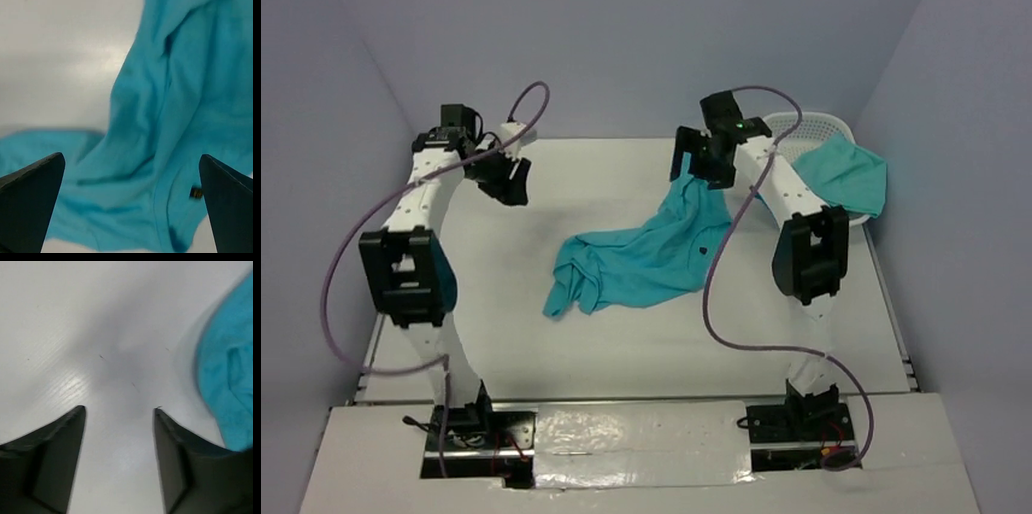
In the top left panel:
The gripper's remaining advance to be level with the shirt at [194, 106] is 0.095 meters.
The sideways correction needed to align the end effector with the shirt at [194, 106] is 0.062 meters right.
